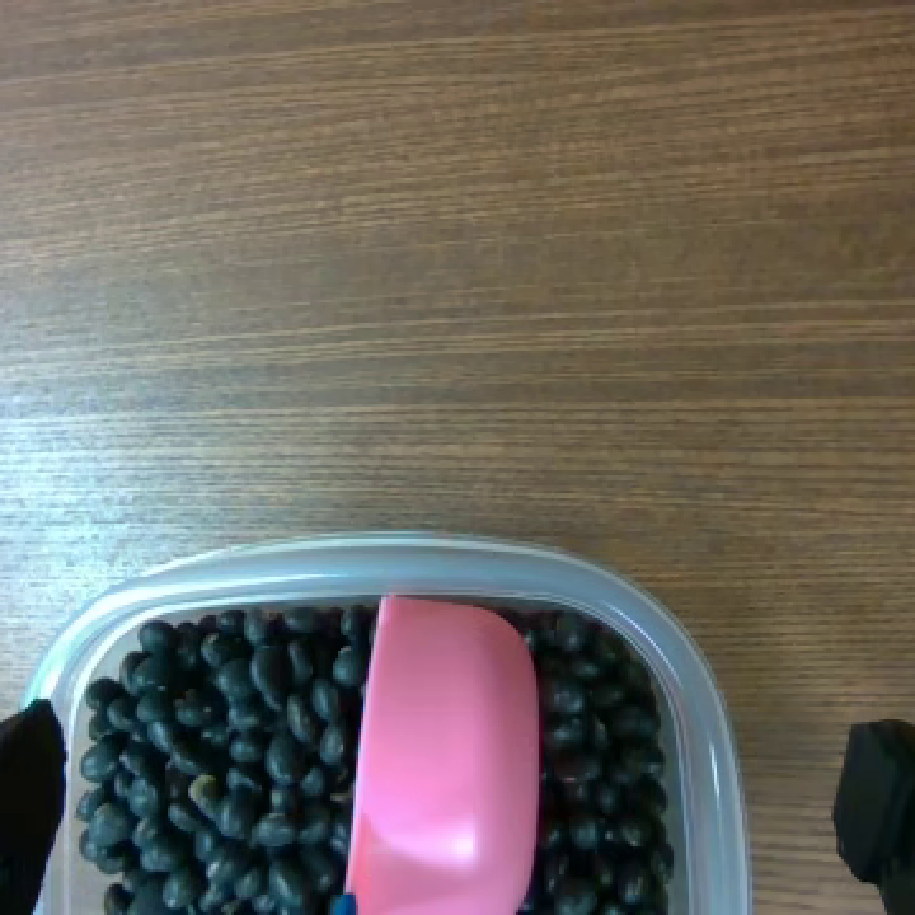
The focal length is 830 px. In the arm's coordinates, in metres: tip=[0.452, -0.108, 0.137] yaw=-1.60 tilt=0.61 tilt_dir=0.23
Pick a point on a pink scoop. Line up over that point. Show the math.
Pink scoop: at (448, 779)
Where the gripper would land: (530, 684)
Gap right in the picture ≈ -0.014 m
Gap up in the picture ≈ -0.016 m
Picture right, in the arm's axes = (cos(yaw), sin(yaw)) = (cos(-1.60), sin(-1.60)) = (-0.029, -1.000)
Picture up, in the arm's axes = (-sin(yaw), cos(yaw)) = (1.000, -0.029)
Move = gap right × picture right + gap up × picture up = -0.014 × (-0.029, -1.000) + (-0.016) × (1.000, -0.029) = (-0.016, 0.014) m
Target = tip + move = (0.452, -0.108) + (-0.016, 0.014) = (0.436, -0.094) m
Distance to move = √((-0.016)² + 0.014²) = 0.021 m
Lined up before moving (within 0.02 m)? 0.021 ≥ 0.02, so no
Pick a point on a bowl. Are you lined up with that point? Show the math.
Bowl: at (352, 568)
Where the gripper would land: (530, 684)
Gap right in the picture ≈ -0.039 m
Gap up in the picture ≈ 0.023 m
Picture right, in the arm's axes = (cos(yaw), sin(yaw)) = (cos(-1.60), sin(-1.60)) = (-0.029, -1.000)
Picture up, in the arm's axes = (-sin(yaw), cos(yaw)) = (1.000, -0.029)
Move = gap right × picture right + gap up × picture up = -0.039 × (-0.029, -1.000) + 0.023 × (1.000, -0.029) = (0.024, 0.038) m
Target = tip + move = (0.452, -0.108) + (0.024, 0.038) = (0.476, -0.070) m
Distance to move = √(0.024² + 0.038²) = 0.045 m
Lined up (within 0.02 m)? 0.045 ≥ 0.02, so no
